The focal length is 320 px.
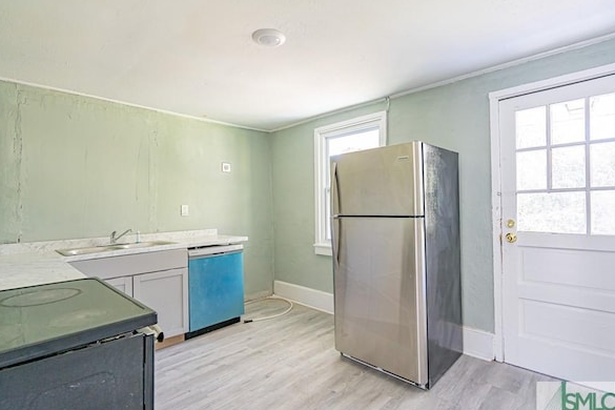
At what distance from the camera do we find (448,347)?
2384 millimetres

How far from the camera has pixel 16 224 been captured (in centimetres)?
261

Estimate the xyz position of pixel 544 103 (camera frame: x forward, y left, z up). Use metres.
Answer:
(2.29, -1.68, 0.72)

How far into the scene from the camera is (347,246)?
2.53m

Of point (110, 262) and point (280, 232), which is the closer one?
point (110, 262)

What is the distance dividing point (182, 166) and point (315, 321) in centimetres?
222

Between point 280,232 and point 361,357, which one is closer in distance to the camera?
point 361,357

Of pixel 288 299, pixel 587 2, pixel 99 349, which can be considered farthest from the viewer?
pixel 288 299

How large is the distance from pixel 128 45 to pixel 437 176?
223 cm

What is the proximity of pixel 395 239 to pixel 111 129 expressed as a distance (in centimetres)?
280

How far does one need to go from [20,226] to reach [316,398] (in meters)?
2.67

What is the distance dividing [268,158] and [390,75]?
87.9 inches

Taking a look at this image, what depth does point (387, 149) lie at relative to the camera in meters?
2.25

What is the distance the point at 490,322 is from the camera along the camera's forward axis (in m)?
2.53

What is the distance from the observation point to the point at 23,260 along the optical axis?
218 centimetres

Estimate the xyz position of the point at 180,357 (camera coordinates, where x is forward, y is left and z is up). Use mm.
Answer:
(2653, 1036, -1246)

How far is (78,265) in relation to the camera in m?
2.33

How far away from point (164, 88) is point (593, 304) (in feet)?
11.7

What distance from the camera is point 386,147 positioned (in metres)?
2.27

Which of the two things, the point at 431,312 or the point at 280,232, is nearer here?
the point at 431,312

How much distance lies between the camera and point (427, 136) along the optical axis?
9.45 ft

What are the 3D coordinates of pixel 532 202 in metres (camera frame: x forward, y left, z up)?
(2.35, -1.63, 0.02)

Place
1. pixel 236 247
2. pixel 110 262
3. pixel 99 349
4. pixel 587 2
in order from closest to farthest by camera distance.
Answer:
pixel 99 349 < pixel 587 2 < pixel 110 262 < pixel 236 247
